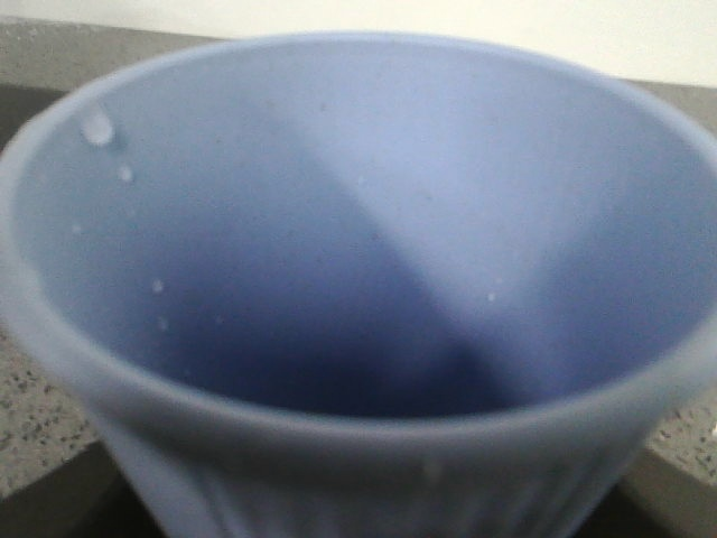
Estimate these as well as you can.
(1) distance camera pixel (80, 271)
No need to be exact.
Solution: Close to 8 centimeters.
(2) What's the depth of pixel (646, 127) in this frame? No need to be exact.
Solution: Depth: 8 centimeters.
(3) Pixel (706, 280) to pixel (227, 335), how far? No need to be exact.
Solution: Estimated: 8 centimeters.
(4) What distance separates pixel (84, 518) from the camera? No need to be exact.
Solution: About 6 centimeters.
(5) Pixel (706, 280): more than 3 centimeters from the lens or not?
Solution: Yes
